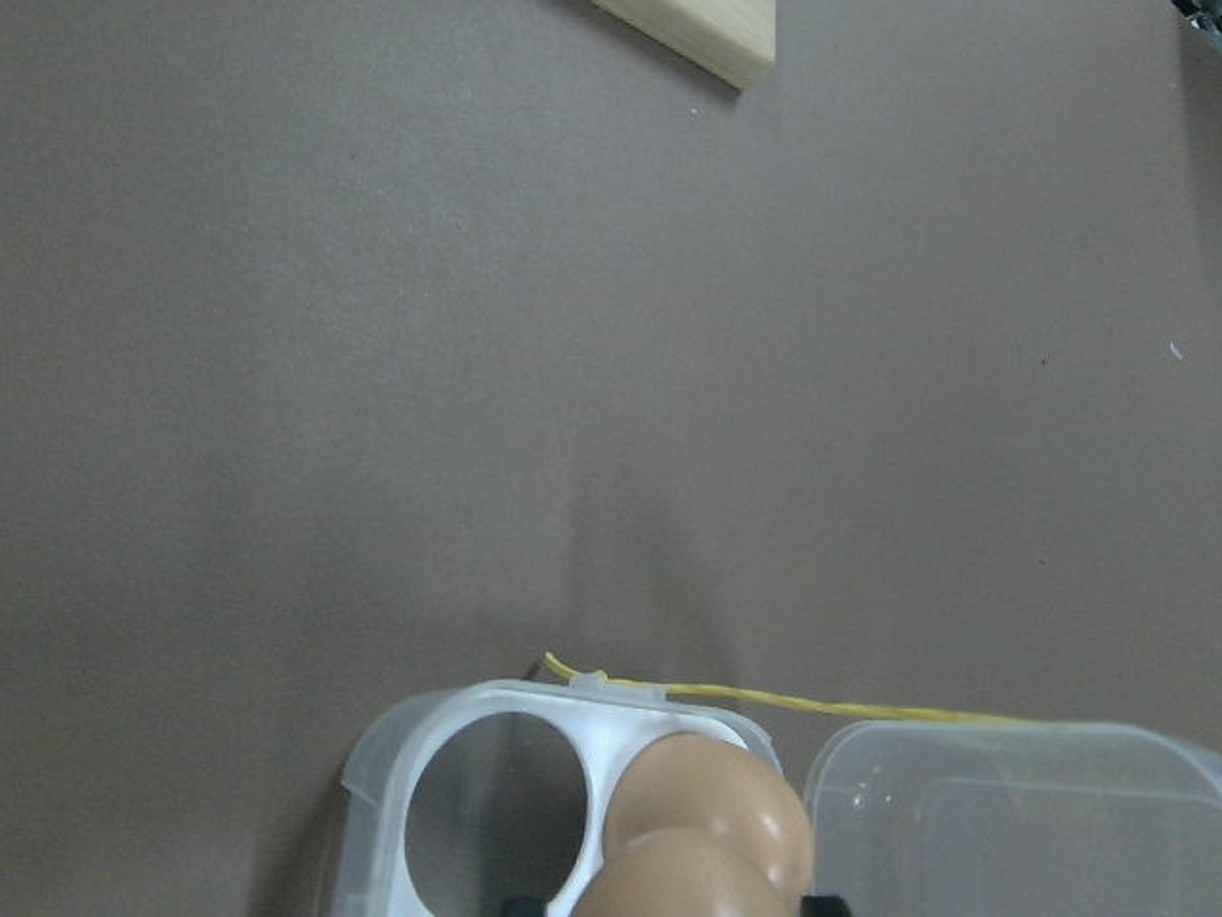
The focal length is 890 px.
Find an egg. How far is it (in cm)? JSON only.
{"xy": [707, 784], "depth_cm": 18.2}
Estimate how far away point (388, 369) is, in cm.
22.1
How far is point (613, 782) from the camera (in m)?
0.19
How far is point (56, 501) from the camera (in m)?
0.17
